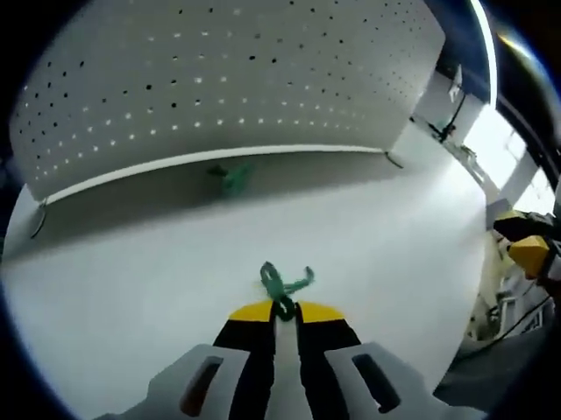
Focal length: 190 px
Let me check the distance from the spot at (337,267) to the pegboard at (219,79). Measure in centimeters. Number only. 21.6
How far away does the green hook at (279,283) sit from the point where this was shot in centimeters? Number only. 13.4
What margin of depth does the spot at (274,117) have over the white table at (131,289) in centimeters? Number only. 10.9
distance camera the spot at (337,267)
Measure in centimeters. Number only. 16.0
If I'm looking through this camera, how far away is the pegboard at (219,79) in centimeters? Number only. 14.2
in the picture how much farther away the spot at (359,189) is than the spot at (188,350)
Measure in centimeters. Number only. 15.9
